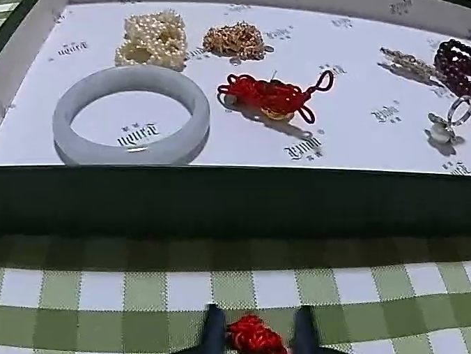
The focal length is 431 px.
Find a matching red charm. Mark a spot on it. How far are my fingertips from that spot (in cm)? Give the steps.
Where the fingertips would meet: at (259, 326), depth ~ 13.1 cm
Matching red charm: at (271, 95), depth ~ 18.5 cm
Forward = object depth - fingertip depth = 18.5 - 13.1 = 5.4 cm
Right of the fingertips ~ 0.5 cm
Down from the fingertips ~ -8.7 cm
Distance = sqrt(forward**2 + right**2 + down**2) = sqrt(5.4**2 + 0.5**2 + (-8.7)**2) = 10.3 cm
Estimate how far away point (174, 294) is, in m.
0.133
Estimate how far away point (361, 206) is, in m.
0.142
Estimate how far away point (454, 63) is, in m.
0.254
